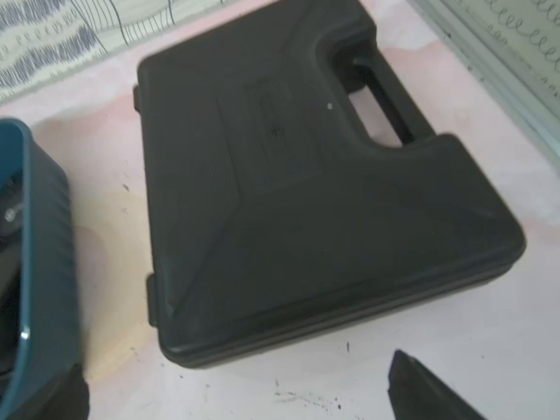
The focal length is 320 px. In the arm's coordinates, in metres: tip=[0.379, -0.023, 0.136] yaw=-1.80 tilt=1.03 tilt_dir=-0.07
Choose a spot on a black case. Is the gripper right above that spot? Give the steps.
Black case: at (308, 227)
Spot straight below the gripper: (285, 391)
Gap right in the image ≈ 0.025 m
Gap up in the image ≈ 0.068 m
Image right, in the arm's axes = (cos(yaw), sin(yaw)) = (cos(-1.80), sin(-1.80)) = (-0.227, -0.974)
Image up, in the arm's axes = (-sin(yaw), cos(yaw)) = (0.974, -0.227)
Move = gap right × image right + gap up × image up = 0.025 × (-0.227, -0.974) + 0.068 × (0.974, -0.227) = (0.061, -0.040) m
Goal = tip + move = (0.379, -0.023) + (0.061, -0.040) = (0.440, -0.063) m
Length of the move = √(0.061² + (-0.040)²) = 0.073 m
Lined up (within 0.02 m)? 0.073 ≥ 0.02, so no
